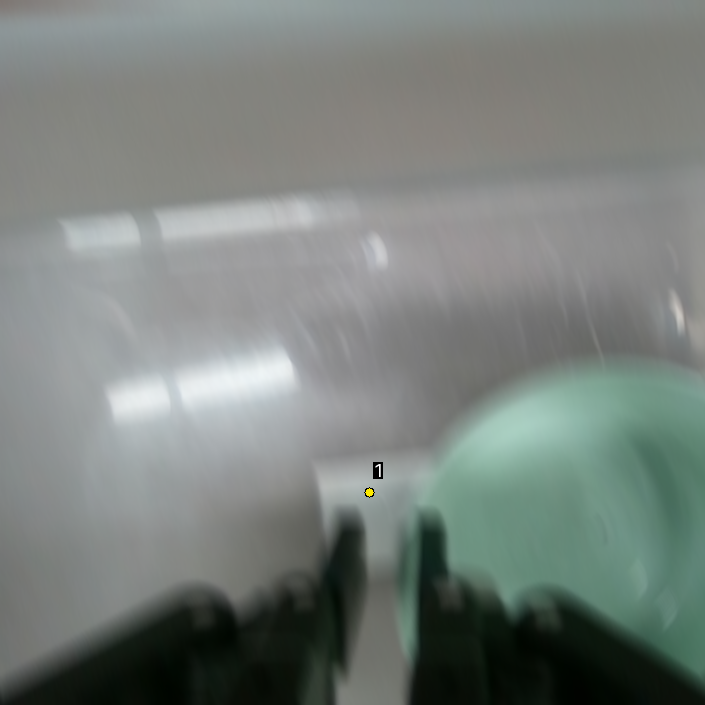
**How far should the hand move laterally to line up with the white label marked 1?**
Left by 0.9 cm.

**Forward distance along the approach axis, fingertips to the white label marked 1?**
About 3.4 cm.

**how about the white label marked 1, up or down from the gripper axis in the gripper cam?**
Up.

